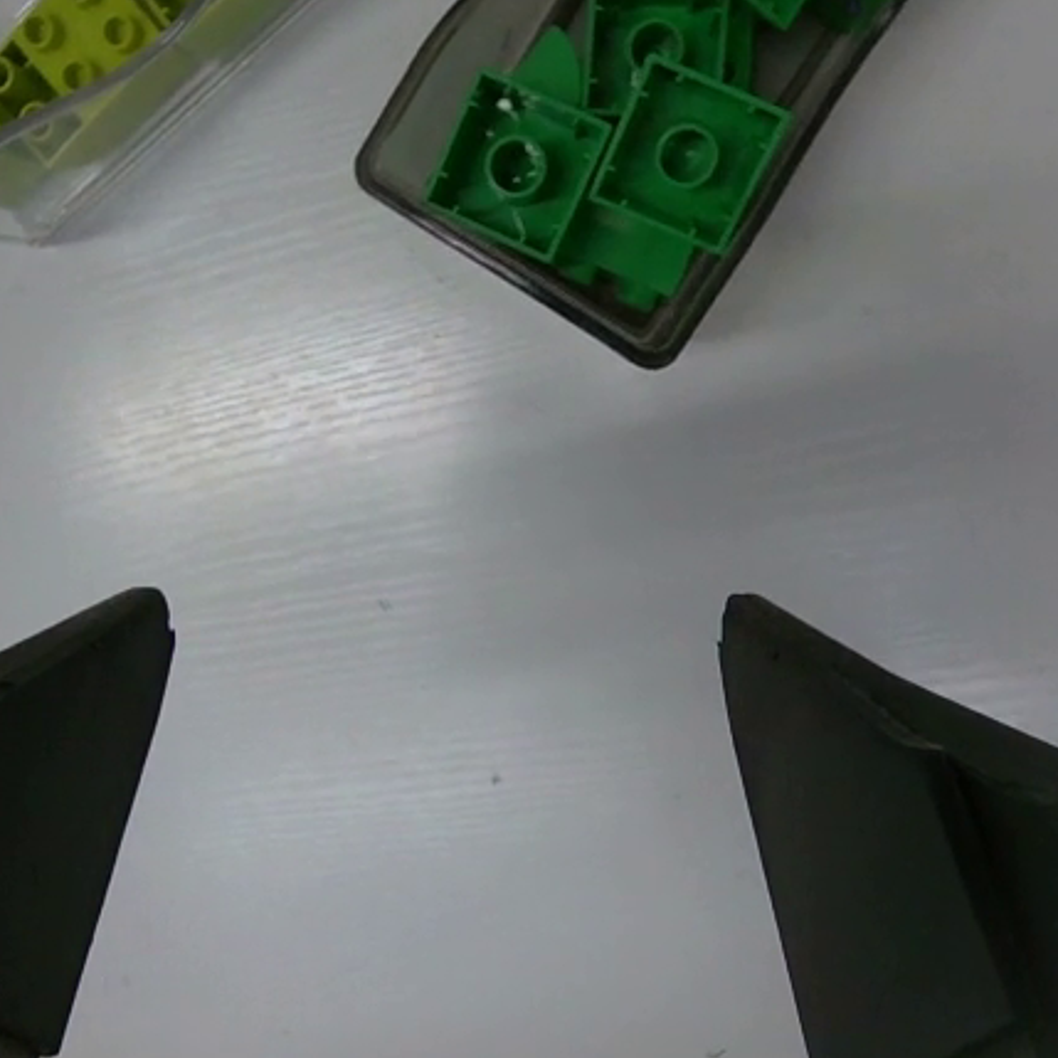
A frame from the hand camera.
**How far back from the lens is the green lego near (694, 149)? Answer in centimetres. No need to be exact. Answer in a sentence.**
The green lego near (694, 149) lies at roughly 21 cm from the camera.

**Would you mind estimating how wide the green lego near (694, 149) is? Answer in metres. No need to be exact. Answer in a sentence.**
For the green lego near (694, 149), the width is 0.03 m.

